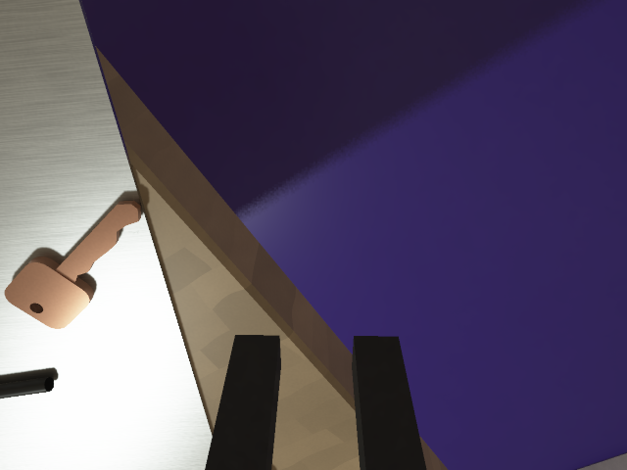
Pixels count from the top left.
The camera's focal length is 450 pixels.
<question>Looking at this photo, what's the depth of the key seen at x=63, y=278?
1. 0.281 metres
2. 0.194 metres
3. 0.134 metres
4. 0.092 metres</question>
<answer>3.</answer>
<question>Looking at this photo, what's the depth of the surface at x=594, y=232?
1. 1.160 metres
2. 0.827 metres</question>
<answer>2.</answer>
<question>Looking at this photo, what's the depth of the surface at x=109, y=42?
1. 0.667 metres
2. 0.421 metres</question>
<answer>1.</answer>
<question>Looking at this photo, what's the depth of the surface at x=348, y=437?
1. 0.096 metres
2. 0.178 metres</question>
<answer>2.</answer>
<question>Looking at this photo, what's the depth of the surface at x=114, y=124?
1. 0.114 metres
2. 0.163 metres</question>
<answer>1.</answer>
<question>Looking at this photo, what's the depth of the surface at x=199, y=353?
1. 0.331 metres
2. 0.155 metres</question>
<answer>2.</answer>
